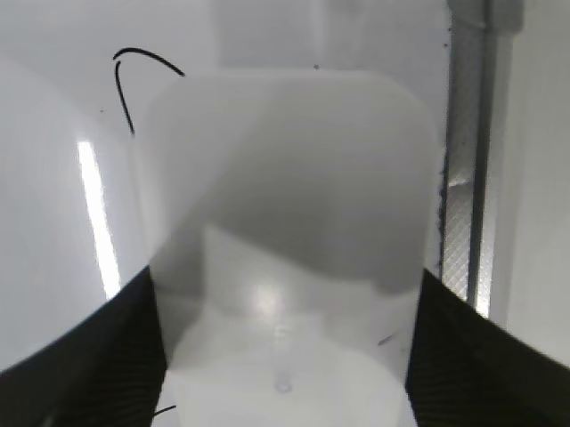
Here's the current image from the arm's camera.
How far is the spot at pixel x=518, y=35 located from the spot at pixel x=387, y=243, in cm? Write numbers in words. nine centimetres
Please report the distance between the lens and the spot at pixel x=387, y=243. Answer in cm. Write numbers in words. ten centimetres
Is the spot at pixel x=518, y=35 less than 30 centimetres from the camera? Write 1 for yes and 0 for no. 1
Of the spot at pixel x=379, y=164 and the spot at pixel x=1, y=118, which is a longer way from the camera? the spot at pixel x=1, y=118
